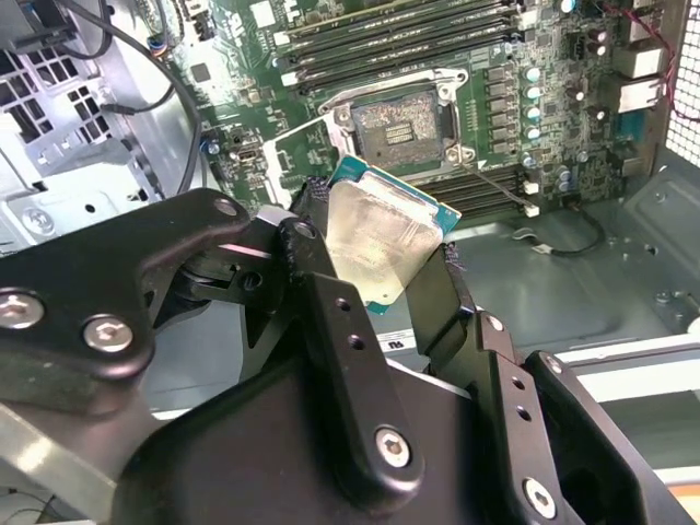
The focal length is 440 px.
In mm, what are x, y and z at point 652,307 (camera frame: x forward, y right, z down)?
(247, 175, 27)

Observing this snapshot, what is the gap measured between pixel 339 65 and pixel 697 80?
0.671 feet

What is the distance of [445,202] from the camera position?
1.114 feet

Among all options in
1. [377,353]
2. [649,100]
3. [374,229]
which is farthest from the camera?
[649,100]

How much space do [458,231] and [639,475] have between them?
28.1cm

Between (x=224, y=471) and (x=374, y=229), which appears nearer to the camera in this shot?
(x=224, y=471)

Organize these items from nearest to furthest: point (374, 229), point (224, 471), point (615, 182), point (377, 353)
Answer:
point (224, 471)
point (377, 353)
point (374, 229)
point (615, 182)

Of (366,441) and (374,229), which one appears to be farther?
(374,229)

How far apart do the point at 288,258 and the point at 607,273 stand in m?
0.258

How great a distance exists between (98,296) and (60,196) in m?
0.233

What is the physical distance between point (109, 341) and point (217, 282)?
44 mm

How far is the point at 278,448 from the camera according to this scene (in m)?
0.061

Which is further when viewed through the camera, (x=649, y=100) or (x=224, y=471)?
(x=649, y=100)

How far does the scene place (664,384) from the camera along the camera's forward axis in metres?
0.236

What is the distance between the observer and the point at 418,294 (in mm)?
149

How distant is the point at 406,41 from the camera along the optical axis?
10.78 inches

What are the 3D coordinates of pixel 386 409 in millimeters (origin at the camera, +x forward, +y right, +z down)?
(68, 6, 23)

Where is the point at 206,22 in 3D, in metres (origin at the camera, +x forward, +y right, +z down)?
(0.271, -0.089, -0.150)

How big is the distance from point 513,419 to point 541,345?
0.612 ft

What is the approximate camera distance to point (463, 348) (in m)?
0.114

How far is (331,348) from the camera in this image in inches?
2.92

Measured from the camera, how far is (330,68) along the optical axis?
11.17 inches

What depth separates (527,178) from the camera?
31.2 cm
